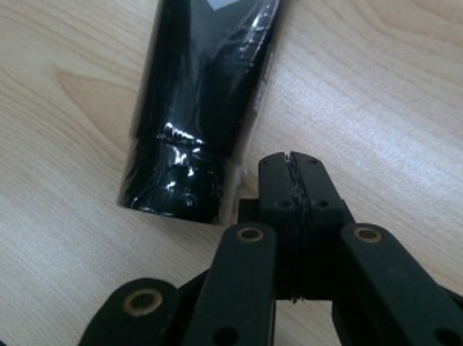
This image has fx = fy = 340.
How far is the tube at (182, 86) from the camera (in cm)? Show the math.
Real span ~ 4.0 cm
Endpoints: (143, 77), (255, 103)
Apparent span = sqrt((255 - 143)**2 + (103 - 77)**2) = 115 px
Depth = focal length * real span / apparent span = 340 * 4.0 / 115 = 11.8 cm
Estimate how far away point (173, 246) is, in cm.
13.6
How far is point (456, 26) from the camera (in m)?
0.14
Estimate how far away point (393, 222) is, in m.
0.14
